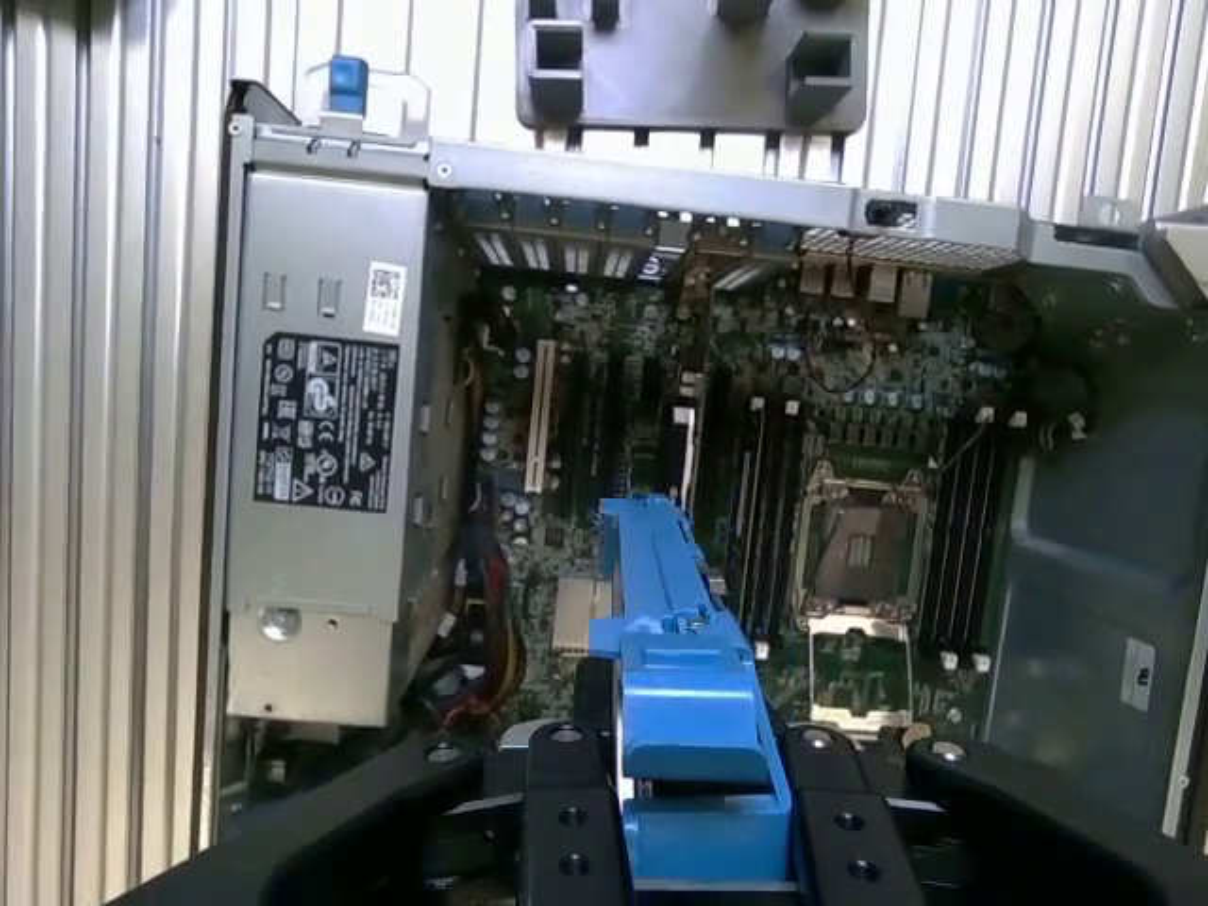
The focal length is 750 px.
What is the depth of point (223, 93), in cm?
42.9
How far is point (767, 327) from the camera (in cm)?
43.4
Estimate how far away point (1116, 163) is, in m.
0.451
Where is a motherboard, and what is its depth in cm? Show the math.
Location: (820, 414)
Edge pixels: (482, 485), (999, 501)
Apparent span = sqrt((999 - 482)**2 + (501 - 485)**2) = 517 px
Physical span ~ 31.2 cm
Depth = focal length * physical span / apparent span = 750 * 31.2 / 517 = 45.3 cm
